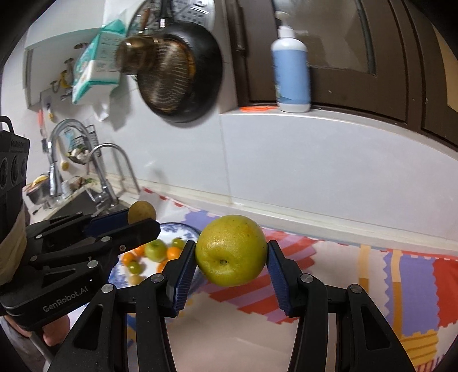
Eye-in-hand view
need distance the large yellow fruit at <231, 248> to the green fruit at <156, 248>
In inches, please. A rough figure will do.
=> approx 11 in
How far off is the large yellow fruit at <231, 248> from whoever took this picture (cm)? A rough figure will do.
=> That's 9 cm.
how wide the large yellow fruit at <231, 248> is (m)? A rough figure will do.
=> 0.04 m wide.
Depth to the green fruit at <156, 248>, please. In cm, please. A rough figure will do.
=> Roughly 32 cm.
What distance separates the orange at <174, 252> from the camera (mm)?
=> Looks like 322 mm.
